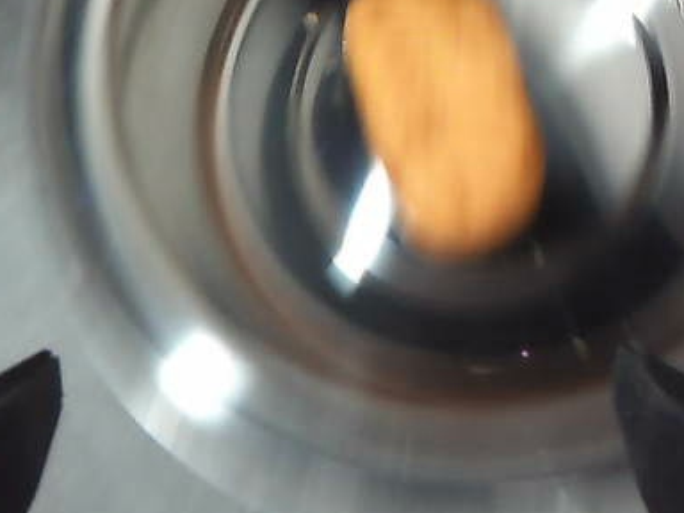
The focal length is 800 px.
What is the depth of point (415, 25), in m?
0.244
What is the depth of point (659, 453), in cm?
10.0
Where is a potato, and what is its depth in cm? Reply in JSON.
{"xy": [444, 102], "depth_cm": 23.8}
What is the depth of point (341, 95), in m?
0.304
